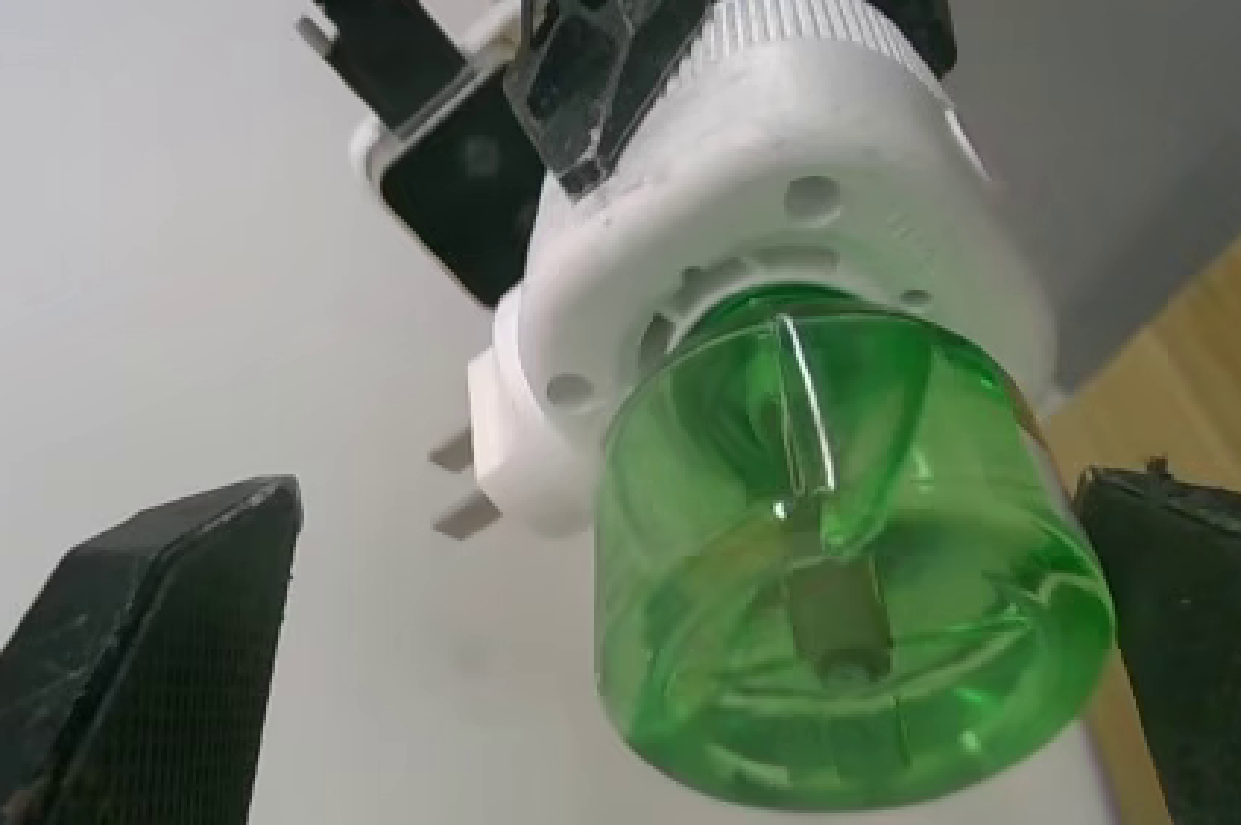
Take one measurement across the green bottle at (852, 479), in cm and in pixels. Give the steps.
True span ≈ 4.7 cm
Endpoints: (849, 298), (859, 807)
Span in pixels = √((859 - 849)² + (807 - 298)²) = 509 px
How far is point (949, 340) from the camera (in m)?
0.107
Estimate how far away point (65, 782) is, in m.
0.061
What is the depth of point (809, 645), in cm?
9.8
